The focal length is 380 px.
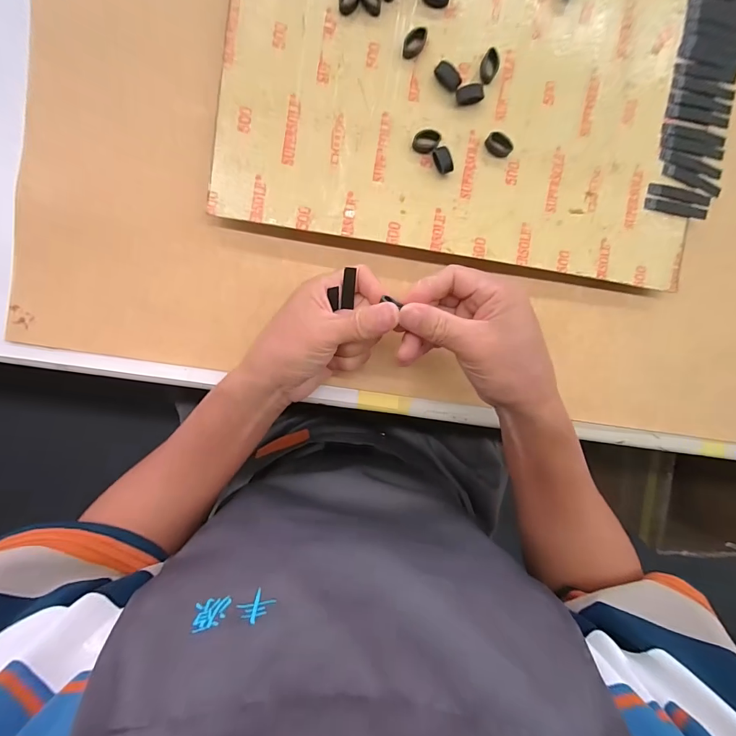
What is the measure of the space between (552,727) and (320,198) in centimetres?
33.9

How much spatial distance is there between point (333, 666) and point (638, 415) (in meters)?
0.34

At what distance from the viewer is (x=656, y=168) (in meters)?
0.32

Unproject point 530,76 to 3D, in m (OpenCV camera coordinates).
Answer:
(0.131, -0.235, 0.307)

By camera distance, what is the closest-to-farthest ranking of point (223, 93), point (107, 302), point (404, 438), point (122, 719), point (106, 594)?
point (122, 719) < point (106, 594) < point (223, 93) < point (107, 302) < point (404, 438)

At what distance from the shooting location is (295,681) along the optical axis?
15.8 centimetres

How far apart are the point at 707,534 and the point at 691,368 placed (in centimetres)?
88.9

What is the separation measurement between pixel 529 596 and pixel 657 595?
12.6cm

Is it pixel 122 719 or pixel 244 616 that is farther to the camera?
pixel 244 616

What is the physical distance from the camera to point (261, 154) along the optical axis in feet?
0.97

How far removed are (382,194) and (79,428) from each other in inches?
63.01

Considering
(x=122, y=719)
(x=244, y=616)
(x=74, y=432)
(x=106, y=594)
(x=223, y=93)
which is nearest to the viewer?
(x=122, y=719)

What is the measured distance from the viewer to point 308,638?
0.574 ft

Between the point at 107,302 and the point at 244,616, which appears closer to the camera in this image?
the point at 244,616

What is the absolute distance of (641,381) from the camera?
34.9 cm

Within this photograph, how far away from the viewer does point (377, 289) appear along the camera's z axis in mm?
278

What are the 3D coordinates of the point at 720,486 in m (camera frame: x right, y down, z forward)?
(0.819, 0.275, 0.884)

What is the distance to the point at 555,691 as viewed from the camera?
17.6cm

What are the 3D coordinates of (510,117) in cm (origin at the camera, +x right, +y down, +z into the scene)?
(11.6, -20.3, 30.9)

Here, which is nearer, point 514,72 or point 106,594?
point 106,594

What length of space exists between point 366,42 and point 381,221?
0.14 m

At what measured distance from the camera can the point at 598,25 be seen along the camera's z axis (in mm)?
304

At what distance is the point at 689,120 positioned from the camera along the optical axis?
32.0 centimetres
